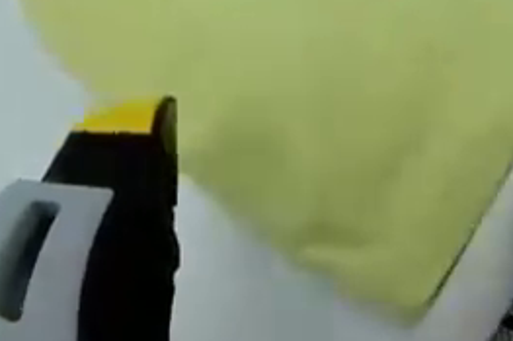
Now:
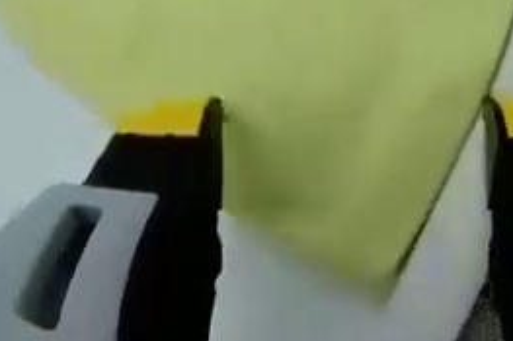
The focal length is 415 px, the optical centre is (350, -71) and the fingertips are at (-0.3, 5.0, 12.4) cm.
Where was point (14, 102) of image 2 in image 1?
[43, 110]
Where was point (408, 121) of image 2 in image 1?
[447, 153]
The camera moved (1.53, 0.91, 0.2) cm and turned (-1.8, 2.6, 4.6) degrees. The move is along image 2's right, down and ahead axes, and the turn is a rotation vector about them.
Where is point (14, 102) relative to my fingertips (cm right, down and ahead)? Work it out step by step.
Same point in image 1: (43, 110)
Lens distortion: too large to triangulate
Depth ≈ 13.2 cm
Right of the camera ≈ -15.6 cm
Down from the camera ≈ 8.0 cm
From the fingertips = (right, down, depth) - fingertips = (-15.6, 8.0, 13.2) - (-0.3, 5.0, 12.4) = (-15.3, 3.0, 0.8) cm
Between the fingers? no
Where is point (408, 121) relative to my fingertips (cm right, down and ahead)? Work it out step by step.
Same point in image 1: (447, 153)
Lens distortion: too large to triangulate
Depth ≈ 13.0 cm
Right of the camera ≈ 2.0 cm
Down from the camera ≈ 6.6 cm
From the fingertips = (right, down, depth) - fingertips = (2.0, 6.6, 13.0) - (-0.3, 5.0, 12.4) = (2.3, 1.6, 0.6) cm
Between the fingers? maybe
